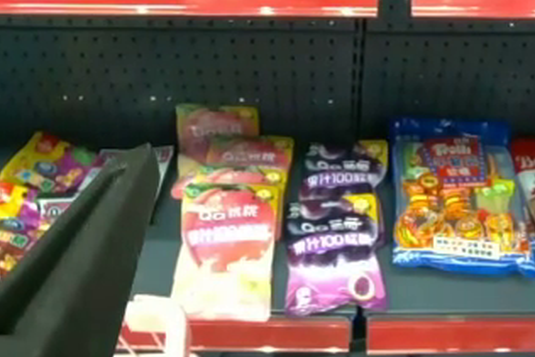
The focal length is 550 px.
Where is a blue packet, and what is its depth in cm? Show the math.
Position in the image: (461, 227)
Endpoints: (397, 199), (520, 196)
Span in pixels = sqrt((520 - 397)**2 + (199 - 196)**2) = 123 px
Real span ~ 15.3 cm
Distance from the camera = focal length * real span / span in pixels = 550 * 15.3 / 123 = 68.4 cm
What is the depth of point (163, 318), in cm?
35.4
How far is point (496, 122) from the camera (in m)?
0.75
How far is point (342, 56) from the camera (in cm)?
68.4
